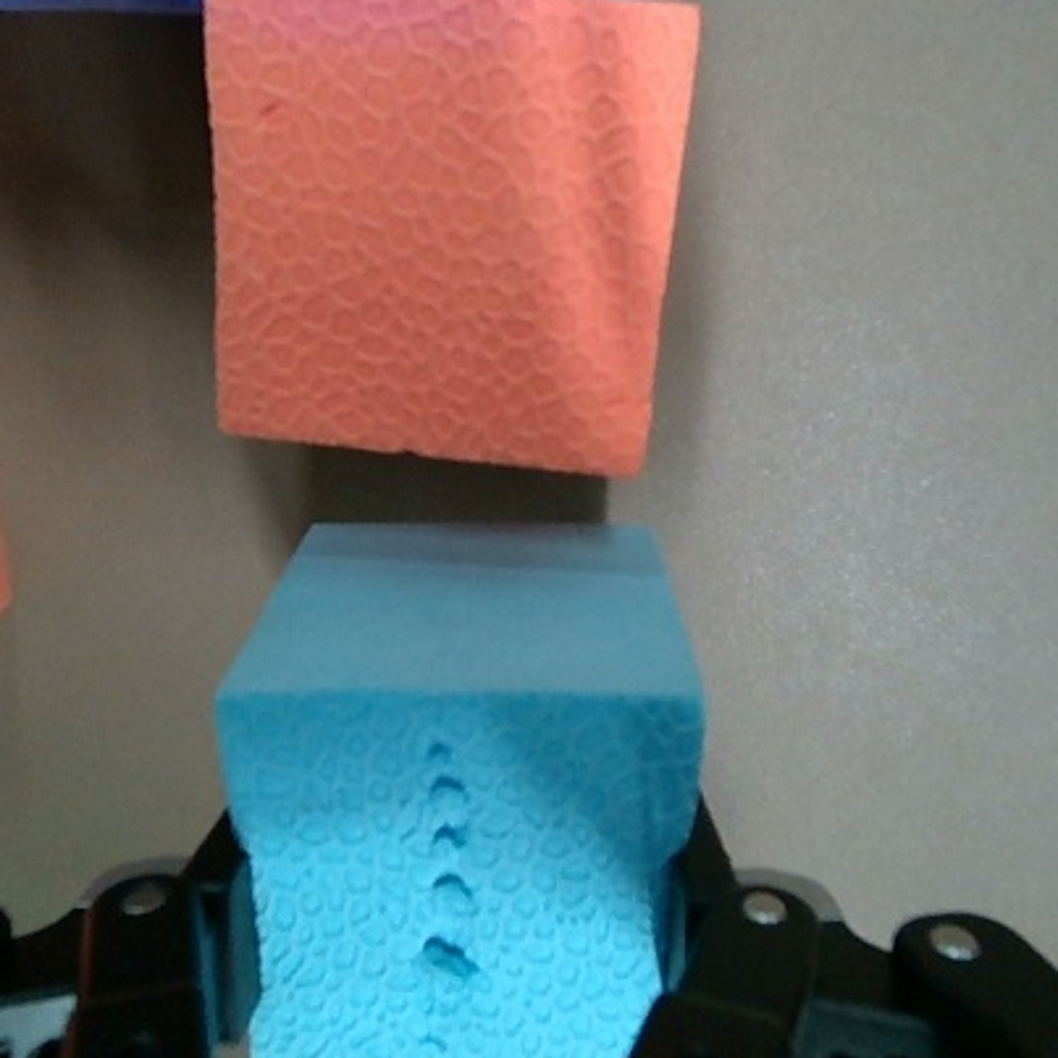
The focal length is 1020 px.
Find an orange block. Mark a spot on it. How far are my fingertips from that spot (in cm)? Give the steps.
Where the fingertips would meet: at (477, 844), depth ≈ 16.4 cm
Orange block: at (447, 161), depth ≈ 12.3 cm
Ahead = object depth − fingertip depth = 12.3 − 16.4 = -4.1 cm
Right of the fingertips ≈ -0.1 cm
Down from the fingertips ≈ -9.8 cm
Distance = √(ahead² + right² + down²) = √((-4.1)² + (-0.1)² + (-9.8)²) = 10.6 cm
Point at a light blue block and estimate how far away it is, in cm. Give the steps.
Location: (460, 710)
Edges: (229, 802), (694, 802)
Size in the image = 694 − 229 = 465 px
True size ≈ 5.7 cm
Depth = focal length × true size ÷ size in the image = 1020 × 5.7 ÷ 465 = 12.5 cm
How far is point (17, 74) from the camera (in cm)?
18.4
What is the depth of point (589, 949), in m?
0.13
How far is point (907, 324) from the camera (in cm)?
18.6
